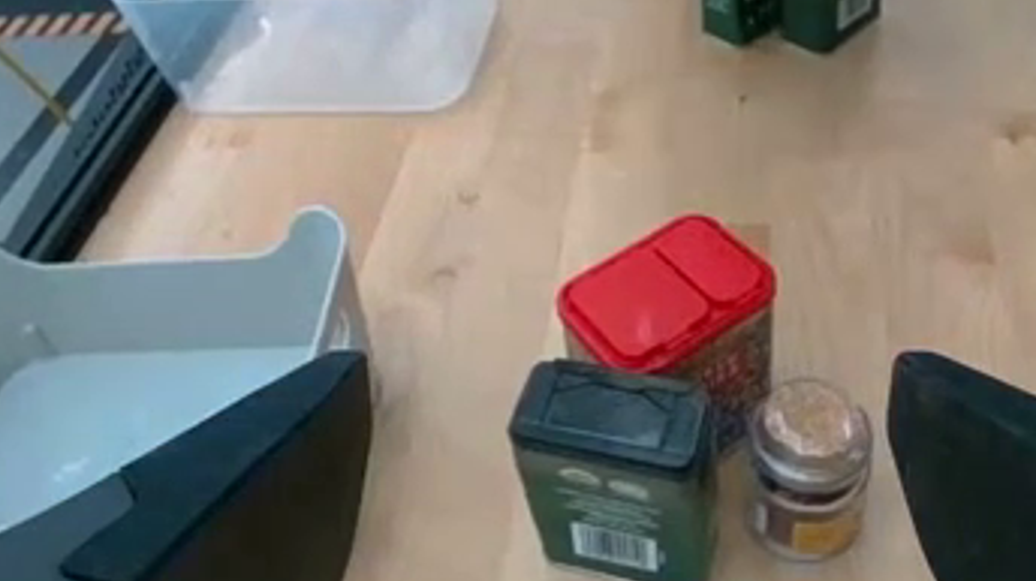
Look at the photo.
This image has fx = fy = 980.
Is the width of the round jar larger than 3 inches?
No
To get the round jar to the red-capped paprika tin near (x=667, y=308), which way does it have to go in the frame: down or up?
Up
